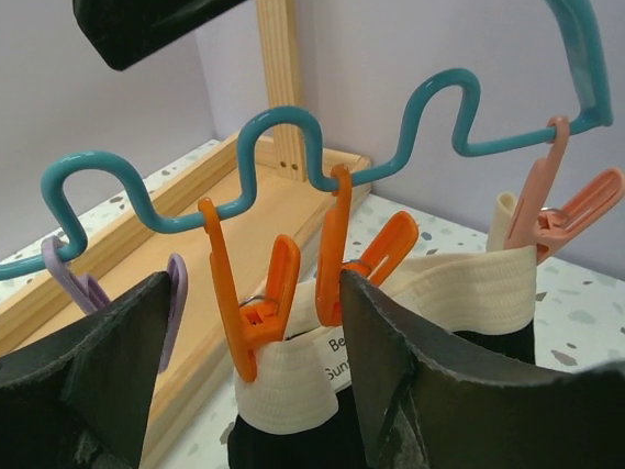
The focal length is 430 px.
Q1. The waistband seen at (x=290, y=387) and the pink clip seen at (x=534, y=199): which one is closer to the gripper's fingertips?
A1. waistband

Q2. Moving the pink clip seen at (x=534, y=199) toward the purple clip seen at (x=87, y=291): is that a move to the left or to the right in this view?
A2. left

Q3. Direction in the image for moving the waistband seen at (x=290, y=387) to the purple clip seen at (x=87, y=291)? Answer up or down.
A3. up

